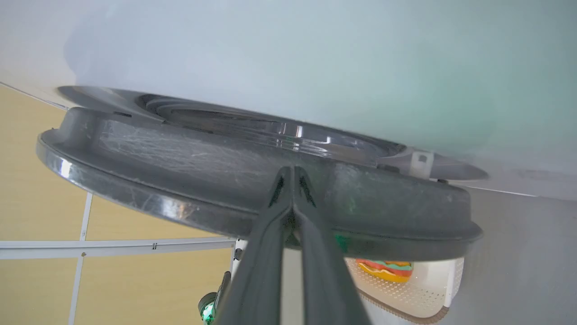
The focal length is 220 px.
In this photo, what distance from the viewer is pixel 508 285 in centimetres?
43.1

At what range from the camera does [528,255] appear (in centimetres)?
41.6

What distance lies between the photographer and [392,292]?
20.84 inches

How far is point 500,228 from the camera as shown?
0.458 m

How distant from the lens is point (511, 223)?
44.4 centimetres

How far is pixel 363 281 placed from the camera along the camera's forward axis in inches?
22.97

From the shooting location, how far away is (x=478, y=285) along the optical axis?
470 millimetres

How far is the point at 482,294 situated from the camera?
46.4cm

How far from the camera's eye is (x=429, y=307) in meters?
0.450
